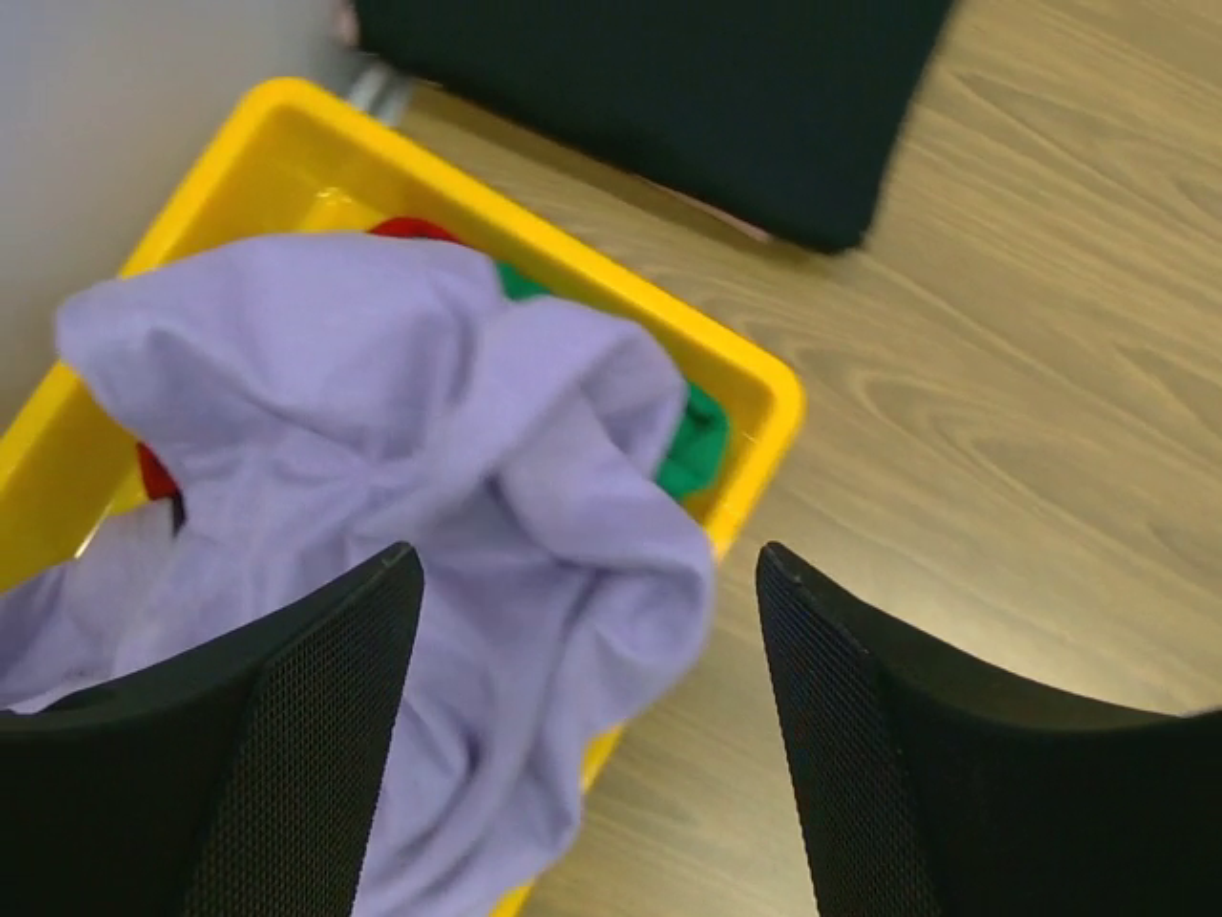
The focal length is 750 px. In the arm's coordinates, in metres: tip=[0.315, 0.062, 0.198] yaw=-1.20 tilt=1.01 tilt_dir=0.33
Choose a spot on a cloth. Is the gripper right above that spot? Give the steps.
Cloth: pixel (346, 396)
Where the gripper would land: (577, 564)
Offset right in the picture ≈ -0.070 m
Offset up in the picture ≈ 0.051 m
Picture right, in the arm's axes = (cos(yaw), sin(yaw)) = (cos(-1.20), sin(-1.20)) = (0.362, -0.932)
Picture up, in the arm's axes = (-sin(yaw), cos(yaw)) = (0.932, 0.362)
Move = offset right × picture right + offset up × picture up = -0.070 × (0.362, -0.932) + 0.051 × (0.932, 0.362) = (0.022, 0.084) m
New position = tip + move = (0.315, 0.062) + (0.022, 0.084) = (0.337, 0.146) m
Length of the move = √(0.022² + 0.084²) = 0.087 m
Lined up (within 0.02 m)? 0.087 ≥ 0.02, so no
